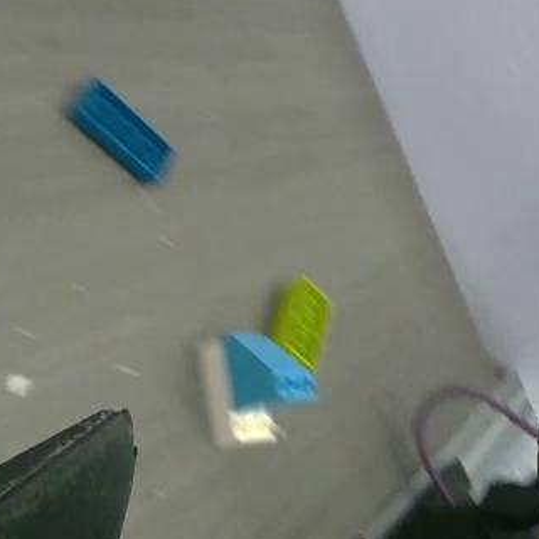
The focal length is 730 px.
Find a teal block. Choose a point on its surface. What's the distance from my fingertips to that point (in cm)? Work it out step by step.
Where the fingertips would meet: pixel (332, 425), depth ≈ 14.9 cm
Teal block: pixel (273, 383), depth ≈ 41.5 cm
Forward = object depth - fingertip depth = 41.5 - 14.9 = 26.6 cm
Right of the fingertips ≈ -3.8 cm
Down from the fingertips ≈ 0.8 cm
Total distance = √(forward² + right² + down²) = √(26.6² + (-3.8)² + 0.8²) = 26.9 cm
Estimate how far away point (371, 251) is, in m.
0.657
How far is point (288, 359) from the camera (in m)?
0.438
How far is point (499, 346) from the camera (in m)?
0.810
